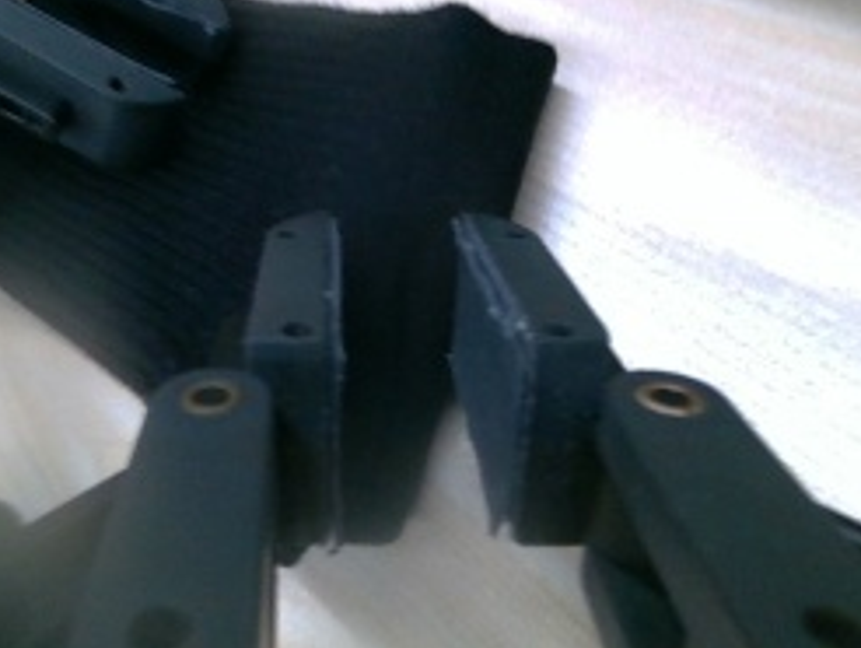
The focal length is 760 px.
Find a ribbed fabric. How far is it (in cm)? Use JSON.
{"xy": [362, 117], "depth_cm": 12.6}
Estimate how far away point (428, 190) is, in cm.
10.8
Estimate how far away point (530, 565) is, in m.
0.106
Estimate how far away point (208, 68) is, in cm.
16.0
